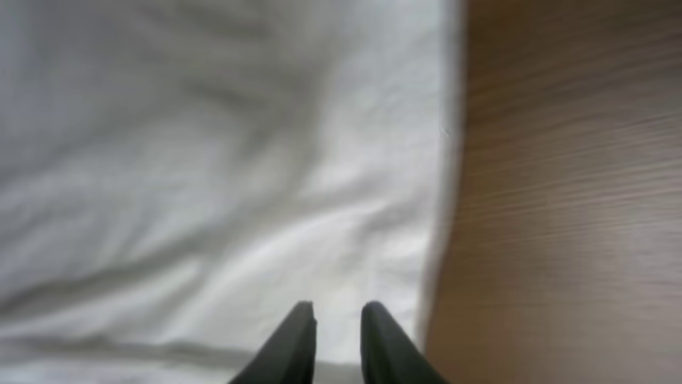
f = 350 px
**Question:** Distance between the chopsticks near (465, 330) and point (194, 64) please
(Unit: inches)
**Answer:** The camera can't see the chopsticks from here.

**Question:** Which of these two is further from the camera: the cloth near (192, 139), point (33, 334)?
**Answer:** It's point (33, 334).

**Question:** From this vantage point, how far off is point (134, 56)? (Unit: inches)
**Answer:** The depth is 5.6 inches.

